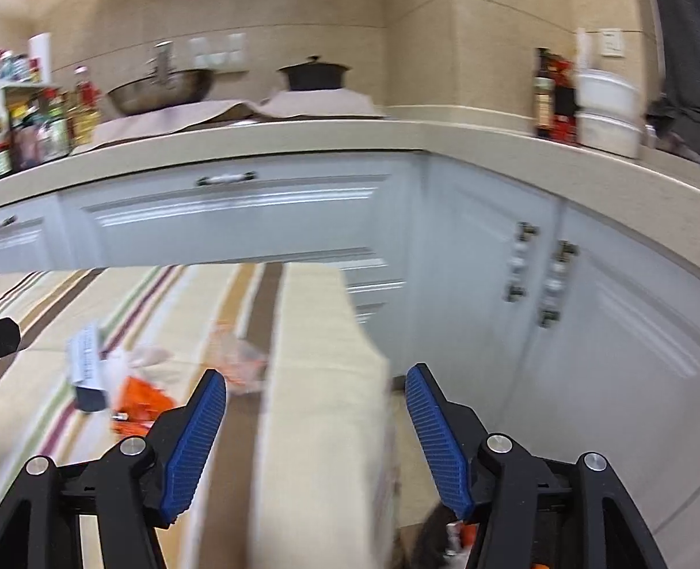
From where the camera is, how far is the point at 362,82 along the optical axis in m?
1.116

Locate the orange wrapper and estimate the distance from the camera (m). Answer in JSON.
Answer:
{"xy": [140, 401], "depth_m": 0.175}

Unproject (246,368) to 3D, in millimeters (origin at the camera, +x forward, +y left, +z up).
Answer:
(222, 68, -56)

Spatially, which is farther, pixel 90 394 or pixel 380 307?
pixel 380 307

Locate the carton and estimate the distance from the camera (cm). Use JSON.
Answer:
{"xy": [88, 366], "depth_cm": 21.8}

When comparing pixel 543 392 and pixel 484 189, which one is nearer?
pixel 543 392

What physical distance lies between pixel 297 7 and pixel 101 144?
83.0cm

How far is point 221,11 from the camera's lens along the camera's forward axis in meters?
0.870

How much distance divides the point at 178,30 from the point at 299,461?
1289mm

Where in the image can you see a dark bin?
[459, 562]

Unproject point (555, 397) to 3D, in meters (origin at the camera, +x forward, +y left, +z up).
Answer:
(0.409, -0.286, -0.152)

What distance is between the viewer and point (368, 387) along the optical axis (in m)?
0.262

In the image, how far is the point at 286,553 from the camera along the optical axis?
13.9 cm

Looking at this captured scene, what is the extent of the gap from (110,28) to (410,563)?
155.8cm

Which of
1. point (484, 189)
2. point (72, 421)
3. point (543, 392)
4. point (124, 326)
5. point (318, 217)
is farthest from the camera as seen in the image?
point (318, 217)

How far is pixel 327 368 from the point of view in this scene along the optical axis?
276mm

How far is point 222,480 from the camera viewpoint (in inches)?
6.97

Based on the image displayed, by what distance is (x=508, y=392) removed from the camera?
1.714 ft

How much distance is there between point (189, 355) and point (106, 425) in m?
0.099

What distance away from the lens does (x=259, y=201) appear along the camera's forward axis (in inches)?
26.67
